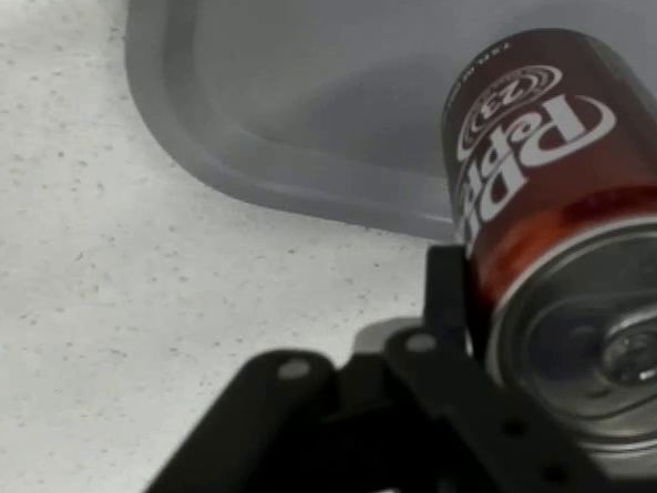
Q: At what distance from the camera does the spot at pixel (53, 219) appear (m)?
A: I'd say 0.348 m.
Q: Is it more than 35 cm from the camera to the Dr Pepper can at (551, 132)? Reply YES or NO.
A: NO
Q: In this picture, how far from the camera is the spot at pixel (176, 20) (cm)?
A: The camera is 28.0 cm from the spot at pixel (176, 20).
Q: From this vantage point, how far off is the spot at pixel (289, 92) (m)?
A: Estimated at 0.306 m.
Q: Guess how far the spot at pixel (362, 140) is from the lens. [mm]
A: Approximately 317 mm.
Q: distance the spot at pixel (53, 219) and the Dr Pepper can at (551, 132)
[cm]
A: ~24.5 cm
